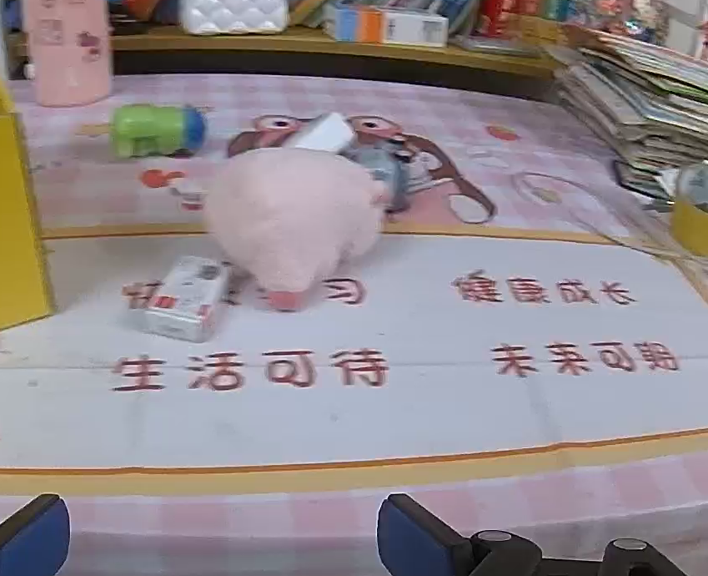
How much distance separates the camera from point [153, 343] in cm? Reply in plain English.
30.3 centimetres.
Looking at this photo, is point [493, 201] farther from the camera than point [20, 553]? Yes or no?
yes
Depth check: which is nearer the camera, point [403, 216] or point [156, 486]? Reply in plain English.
Pretty sure it's point [156, 486].
